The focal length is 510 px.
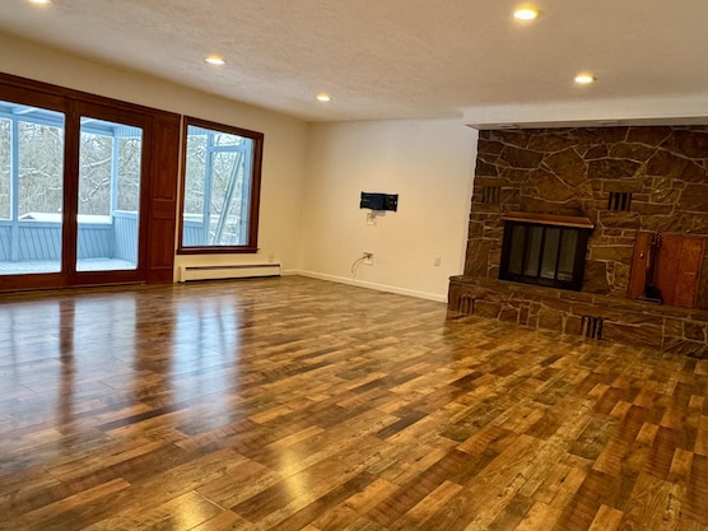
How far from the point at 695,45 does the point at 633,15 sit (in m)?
0.68

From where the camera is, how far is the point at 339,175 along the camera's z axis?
7673mm

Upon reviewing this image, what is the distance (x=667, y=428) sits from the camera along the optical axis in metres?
2.80

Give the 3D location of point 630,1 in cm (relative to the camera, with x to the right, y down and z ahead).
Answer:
(152, -145, 277)

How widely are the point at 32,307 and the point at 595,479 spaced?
4596 mm

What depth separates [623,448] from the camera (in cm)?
250

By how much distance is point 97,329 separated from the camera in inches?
157

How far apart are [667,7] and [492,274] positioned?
3687 mm

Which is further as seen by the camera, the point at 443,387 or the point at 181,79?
the point at 181,79

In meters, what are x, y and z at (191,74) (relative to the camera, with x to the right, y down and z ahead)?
(-1.72, -2.02, 5.46)

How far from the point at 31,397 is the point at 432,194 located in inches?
205

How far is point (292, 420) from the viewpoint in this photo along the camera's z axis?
8.37 feet

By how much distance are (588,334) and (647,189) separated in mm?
1628

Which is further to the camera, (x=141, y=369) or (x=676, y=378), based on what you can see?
(x=676, y=378)

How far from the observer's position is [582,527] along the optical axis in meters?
1.81

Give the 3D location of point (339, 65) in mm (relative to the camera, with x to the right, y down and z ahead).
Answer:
(-128, -1776, 4552)

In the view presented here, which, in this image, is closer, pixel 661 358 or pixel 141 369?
pixel 141 369

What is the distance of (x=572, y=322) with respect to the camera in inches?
206

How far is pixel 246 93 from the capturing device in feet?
20.2

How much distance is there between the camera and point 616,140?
5345 millimetres

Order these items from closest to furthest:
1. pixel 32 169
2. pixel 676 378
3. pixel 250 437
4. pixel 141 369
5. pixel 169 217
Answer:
pixel 250 437
pixel 141 369
pixel 676 378
pixel 32 169
pixel 169 217

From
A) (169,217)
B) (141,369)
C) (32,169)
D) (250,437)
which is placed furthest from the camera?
(169,217)

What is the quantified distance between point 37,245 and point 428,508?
502cm
